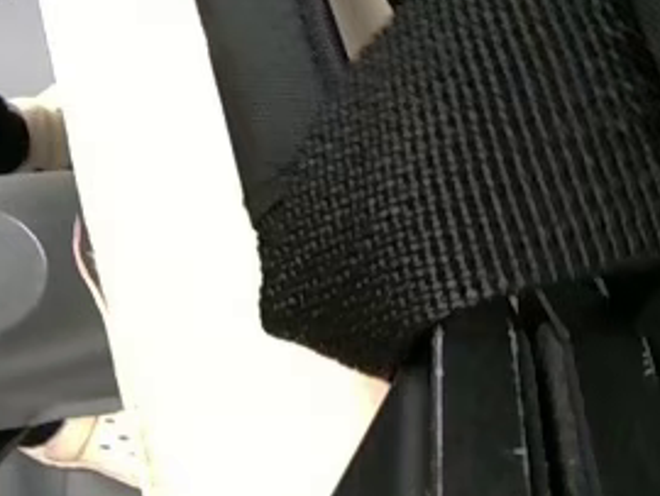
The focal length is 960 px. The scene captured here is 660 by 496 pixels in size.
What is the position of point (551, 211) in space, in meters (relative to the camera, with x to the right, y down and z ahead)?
(0.018, -0.003, 0.077)

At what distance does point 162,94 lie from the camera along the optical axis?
0.587ft

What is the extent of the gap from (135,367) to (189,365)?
1.1 centimetres

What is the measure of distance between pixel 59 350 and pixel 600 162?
0.904 feet

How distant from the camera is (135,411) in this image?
0.545ft

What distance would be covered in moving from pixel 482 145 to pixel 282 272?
1.12 inches

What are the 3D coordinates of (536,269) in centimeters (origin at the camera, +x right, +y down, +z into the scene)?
(1.7, 0.2, 7.7)

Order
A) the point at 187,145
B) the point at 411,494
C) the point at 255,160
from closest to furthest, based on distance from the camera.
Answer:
the point at 411,494 → the point at 255,160 → the point at 187,145

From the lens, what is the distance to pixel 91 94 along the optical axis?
0.617 ft

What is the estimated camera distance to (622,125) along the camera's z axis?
77mm

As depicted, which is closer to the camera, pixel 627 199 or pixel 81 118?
pixel 627 199

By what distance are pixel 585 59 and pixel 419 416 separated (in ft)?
0.11

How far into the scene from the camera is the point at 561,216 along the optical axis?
77 millimetres

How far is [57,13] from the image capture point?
0.20 meters

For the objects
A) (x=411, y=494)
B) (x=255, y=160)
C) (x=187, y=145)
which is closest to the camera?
(x=411, y=494)

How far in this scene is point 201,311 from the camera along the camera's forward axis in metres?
0.16

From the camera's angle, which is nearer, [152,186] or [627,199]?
[627,199]

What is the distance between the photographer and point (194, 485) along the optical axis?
0.514 ft

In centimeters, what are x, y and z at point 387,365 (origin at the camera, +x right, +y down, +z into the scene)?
(0.5, 1.1, 8.7)

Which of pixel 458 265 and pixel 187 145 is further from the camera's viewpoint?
pixel 187 145

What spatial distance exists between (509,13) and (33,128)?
43.00 inches

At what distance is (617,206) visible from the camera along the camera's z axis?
0.07 metres

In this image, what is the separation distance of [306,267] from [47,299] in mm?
245
